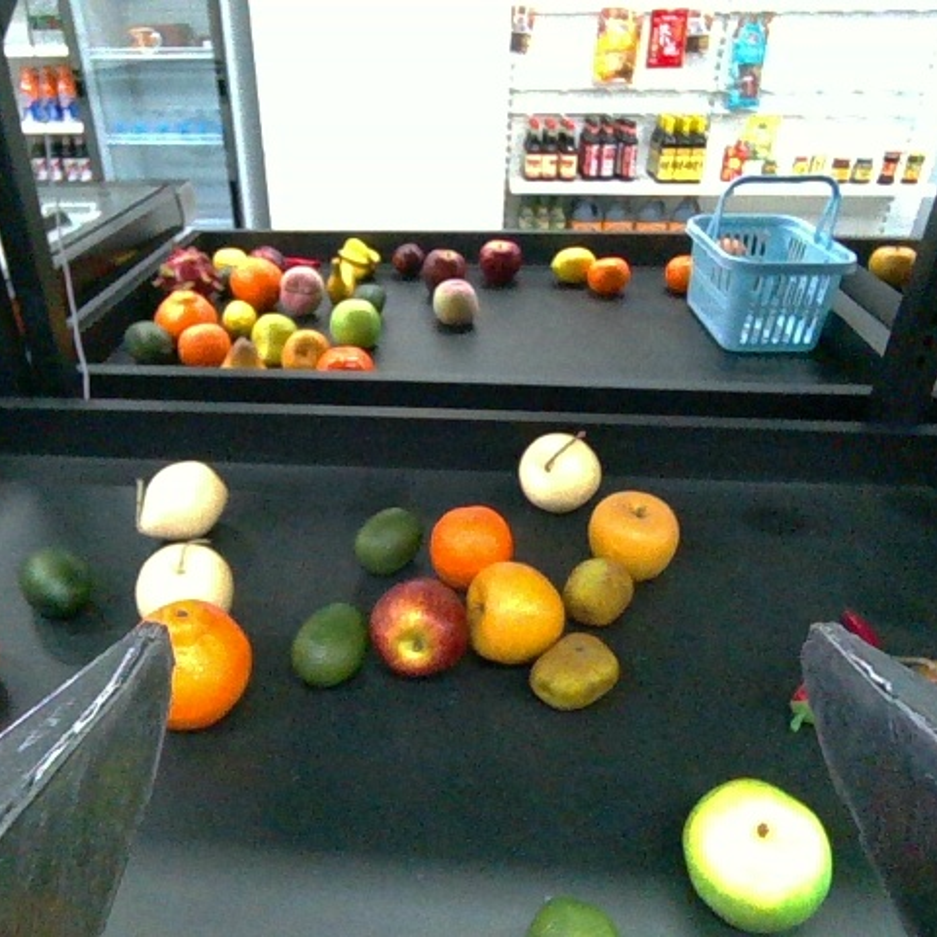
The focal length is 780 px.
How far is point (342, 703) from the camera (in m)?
0.63
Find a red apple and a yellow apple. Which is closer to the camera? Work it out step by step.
Red apple: at (418, 625), depth ≈ 63.0 cm
Yellow apple: at (633, 531), depth ≈ 75.2 cm
Depths: 63.0 < 75.2
Closer to the camera: red apple
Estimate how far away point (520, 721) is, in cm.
61.6
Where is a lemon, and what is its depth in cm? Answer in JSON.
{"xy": [572, 266], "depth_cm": 156.3}
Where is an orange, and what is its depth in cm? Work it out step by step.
Location: (473, 543)
Endpoints: (433, 567), (504, 518)
Span in the image = √((504 - 433)² + (567 - 518)²) = 86 px
Actual span ≈ 8.3 cm
Depth = focal length × actual span / span in the image = 780 × 8.3 / 86 = 75.3 cm
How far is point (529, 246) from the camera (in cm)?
168.6
